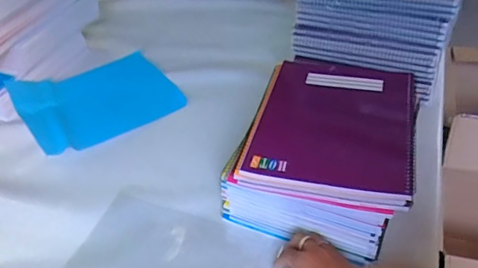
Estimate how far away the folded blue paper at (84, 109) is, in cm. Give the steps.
Edges: (22, 121), (176, 86)
Actual span ≈ 29.1 cm
Apparent span = √((176 - 22)² + (121 - 86)²) = 158 px
Focal length ≈ 440 px
Distance = focal length · actual span / apparent span = 440 · 29.1 / 158 = 81.0 cm
